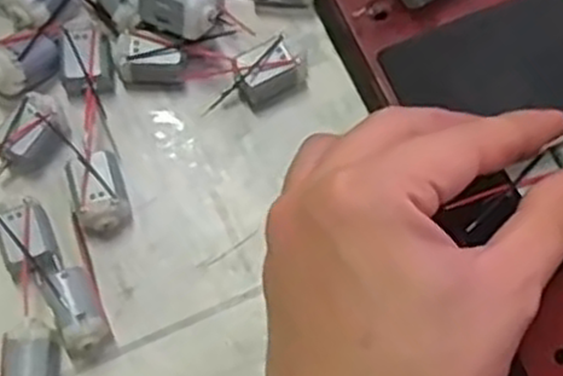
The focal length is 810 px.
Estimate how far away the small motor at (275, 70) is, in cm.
31.5
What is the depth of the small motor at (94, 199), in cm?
30.4
